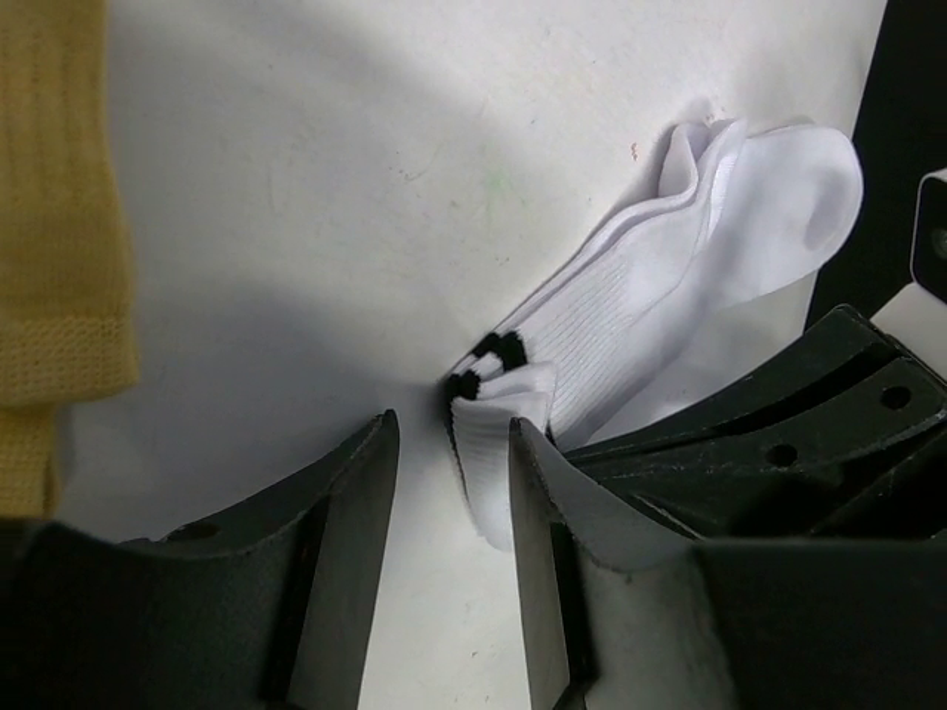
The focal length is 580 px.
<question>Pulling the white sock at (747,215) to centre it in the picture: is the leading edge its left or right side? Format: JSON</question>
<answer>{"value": "left"}</answer>
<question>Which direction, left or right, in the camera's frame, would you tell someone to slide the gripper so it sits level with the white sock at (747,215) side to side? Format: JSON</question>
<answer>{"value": "right"}</answer>
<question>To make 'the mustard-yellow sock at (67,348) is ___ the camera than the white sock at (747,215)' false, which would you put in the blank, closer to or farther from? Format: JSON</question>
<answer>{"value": "farther from"}</answer>
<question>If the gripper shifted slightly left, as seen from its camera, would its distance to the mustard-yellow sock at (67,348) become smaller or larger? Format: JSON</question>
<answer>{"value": "smaller"}</answer>
